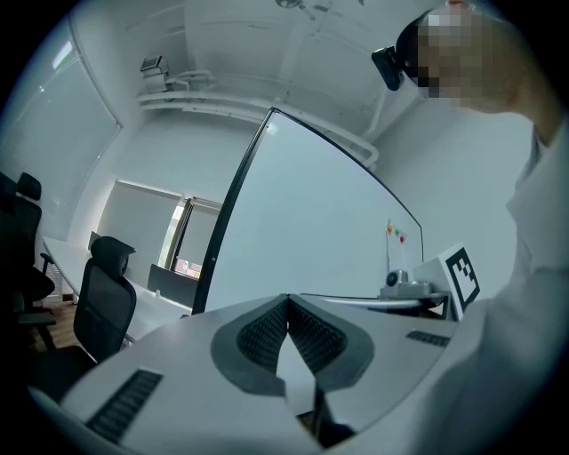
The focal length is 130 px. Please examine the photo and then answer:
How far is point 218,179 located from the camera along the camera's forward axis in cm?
132.6

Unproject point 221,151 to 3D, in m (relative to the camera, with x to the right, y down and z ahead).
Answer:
(-0.744, -0.899, 1.373)

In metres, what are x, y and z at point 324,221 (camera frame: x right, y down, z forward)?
(0.096, -0.014, 0.317)

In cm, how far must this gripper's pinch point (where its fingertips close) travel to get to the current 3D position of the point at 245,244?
14.5

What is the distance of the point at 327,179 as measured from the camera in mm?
350

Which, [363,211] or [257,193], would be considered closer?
[257,193]

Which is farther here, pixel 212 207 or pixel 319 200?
pixel 212 207

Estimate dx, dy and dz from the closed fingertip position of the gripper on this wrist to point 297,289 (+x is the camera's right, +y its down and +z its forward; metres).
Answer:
(0.017, 0.071, 0.146)

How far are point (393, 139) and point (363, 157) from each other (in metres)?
0.742

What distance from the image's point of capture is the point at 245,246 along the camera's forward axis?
23.0cm

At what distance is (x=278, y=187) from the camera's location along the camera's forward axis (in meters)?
0.280

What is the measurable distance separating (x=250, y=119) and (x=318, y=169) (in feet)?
5.040

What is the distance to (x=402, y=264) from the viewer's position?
1.561 feet

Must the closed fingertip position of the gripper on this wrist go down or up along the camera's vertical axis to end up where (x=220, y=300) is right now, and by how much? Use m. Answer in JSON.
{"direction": "down", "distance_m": 0.069}

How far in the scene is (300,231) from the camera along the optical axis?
0.926 feet

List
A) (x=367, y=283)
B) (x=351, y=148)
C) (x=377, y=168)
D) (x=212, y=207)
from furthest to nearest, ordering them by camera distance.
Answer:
1. (x=377, y=168)
2. (x=351, y=148)
3. (x=212, y=207)
4. (x=367, y=283)

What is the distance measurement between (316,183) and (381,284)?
402 millimetres

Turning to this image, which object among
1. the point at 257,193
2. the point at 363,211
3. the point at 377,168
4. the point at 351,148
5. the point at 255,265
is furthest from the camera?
the point at 377,168

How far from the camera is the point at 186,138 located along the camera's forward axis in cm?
129.0

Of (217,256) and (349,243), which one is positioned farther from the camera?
(349,243)

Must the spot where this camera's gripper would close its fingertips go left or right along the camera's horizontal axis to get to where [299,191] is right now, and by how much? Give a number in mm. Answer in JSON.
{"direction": "right", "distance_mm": 24}

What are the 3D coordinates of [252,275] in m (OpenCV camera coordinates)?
(-0.057, 0.086, 0.226)

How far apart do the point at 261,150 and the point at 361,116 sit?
2281 mm

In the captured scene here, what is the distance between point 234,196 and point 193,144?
1770 mm

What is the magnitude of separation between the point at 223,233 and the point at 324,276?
0.753 ft

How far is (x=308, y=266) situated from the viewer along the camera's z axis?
27.6 cm

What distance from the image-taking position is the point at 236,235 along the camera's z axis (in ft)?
0.745
